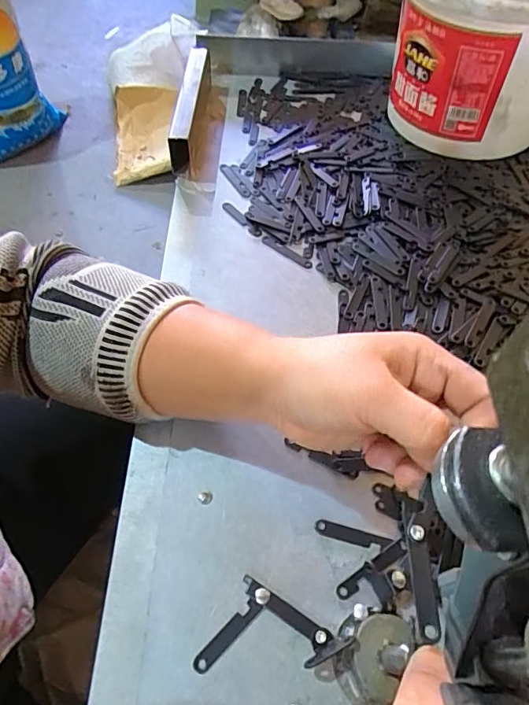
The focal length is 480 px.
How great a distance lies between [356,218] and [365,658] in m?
0.34

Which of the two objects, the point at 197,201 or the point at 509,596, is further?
the point at 197,201

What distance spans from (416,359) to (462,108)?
12.92 inches

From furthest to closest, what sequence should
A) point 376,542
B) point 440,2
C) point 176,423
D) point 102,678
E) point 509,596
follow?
point 440,2 → point 176,423 → point 376,542 → point 102,678 → point 509,596

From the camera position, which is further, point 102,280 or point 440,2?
point 440,2

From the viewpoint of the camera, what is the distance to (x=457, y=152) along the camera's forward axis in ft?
1.57

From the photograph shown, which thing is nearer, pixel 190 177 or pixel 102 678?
pixel 102 678

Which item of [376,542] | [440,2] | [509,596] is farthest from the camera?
[440,2]

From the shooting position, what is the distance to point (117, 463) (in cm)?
45.9

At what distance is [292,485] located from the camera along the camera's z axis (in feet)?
1.00

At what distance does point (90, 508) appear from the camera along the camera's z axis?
449 mm

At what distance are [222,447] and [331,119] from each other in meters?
0.39

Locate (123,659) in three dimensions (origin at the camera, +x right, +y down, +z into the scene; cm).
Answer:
(-7.4, 16.1, 25.1)

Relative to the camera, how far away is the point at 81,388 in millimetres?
296

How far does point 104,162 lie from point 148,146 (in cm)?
16.8

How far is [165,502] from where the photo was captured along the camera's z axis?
29.5cm

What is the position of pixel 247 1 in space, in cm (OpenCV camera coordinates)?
(-7.8, -161.8, 220.2)

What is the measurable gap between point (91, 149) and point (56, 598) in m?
1.65

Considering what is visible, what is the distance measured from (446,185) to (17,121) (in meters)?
1.59

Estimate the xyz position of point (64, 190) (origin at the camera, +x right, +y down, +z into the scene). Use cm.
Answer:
(-69.0, -56.0, 165.5)

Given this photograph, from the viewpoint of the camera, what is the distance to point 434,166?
1.560 feet

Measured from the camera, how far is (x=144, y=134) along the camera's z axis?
5.876ft

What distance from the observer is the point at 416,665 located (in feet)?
0.62
